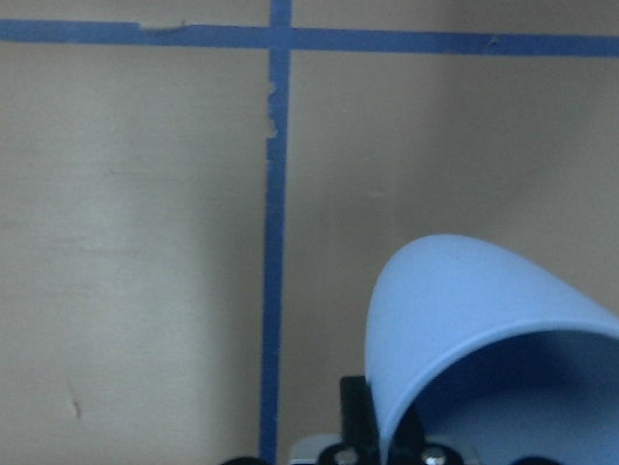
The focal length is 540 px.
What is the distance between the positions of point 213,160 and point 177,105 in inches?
1.21

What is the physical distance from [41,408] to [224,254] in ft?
0.434

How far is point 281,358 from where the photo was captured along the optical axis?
0.297 meters

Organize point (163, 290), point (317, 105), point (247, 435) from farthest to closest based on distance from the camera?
point (247, 435)
point (163, 290)
point (317, 105)

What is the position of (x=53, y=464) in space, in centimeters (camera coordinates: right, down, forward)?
(-14.2, 12.9, 31.0)

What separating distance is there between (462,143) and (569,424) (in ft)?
0.473

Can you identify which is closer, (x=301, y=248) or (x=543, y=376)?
(x=543, y=376)

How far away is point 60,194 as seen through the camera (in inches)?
10.62

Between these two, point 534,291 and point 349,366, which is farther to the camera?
point 349,366

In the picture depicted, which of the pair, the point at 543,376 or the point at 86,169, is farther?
the point at 86,169

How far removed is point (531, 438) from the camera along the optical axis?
177 mm

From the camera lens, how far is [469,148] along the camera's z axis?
0.881 ft

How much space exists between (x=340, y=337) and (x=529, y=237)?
11.3 cm

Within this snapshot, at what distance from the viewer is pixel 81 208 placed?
27.2 cm

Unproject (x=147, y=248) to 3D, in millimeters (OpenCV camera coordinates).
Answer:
(-82, 8, 278)

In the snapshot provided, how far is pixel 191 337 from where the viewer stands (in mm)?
292

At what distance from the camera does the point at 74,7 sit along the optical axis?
0.247 metres

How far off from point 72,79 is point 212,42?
68 millimetres

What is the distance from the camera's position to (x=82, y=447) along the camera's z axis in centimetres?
30.8

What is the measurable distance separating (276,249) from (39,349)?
5.31 inches

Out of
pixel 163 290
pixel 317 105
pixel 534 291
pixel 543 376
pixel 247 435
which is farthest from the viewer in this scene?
pixel 247 435

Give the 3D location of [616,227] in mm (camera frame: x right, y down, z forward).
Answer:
(162, -3, 282)

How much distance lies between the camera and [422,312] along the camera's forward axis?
149mm
